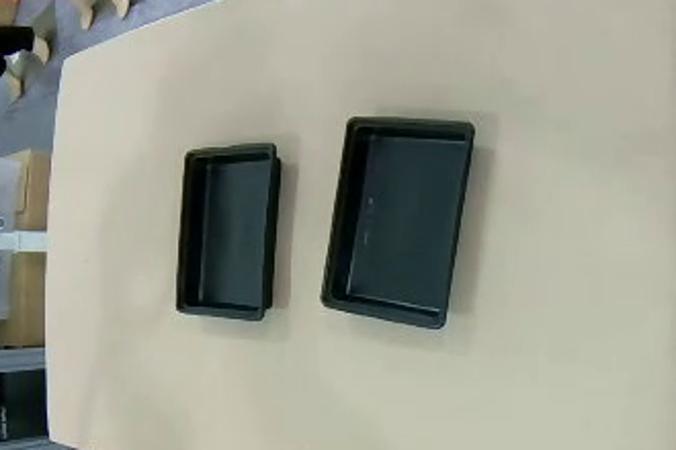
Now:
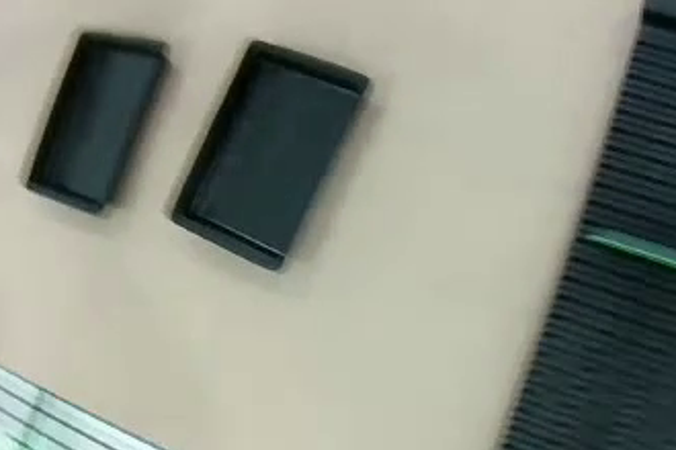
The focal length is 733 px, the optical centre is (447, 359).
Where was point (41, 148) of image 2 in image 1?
[182, 271]
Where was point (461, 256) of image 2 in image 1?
[610, 266]
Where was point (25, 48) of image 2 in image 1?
[142, 185]
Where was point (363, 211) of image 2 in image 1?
[506, 250]
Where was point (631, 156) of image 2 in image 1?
out of view
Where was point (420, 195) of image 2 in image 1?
[555, 219]
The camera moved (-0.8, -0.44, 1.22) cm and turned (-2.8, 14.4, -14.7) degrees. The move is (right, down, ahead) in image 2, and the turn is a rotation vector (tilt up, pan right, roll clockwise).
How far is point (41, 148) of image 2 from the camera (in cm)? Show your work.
In image 1: (182, 271)
Lens distortion: too large to triangulate
Depth by eye ≈ 70.2 cm
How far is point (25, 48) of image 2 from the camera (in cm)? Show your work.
In image 1: (142, 185)
Lens distortion: too large to triangulate
Depth by eye ≈ 73.9 cm
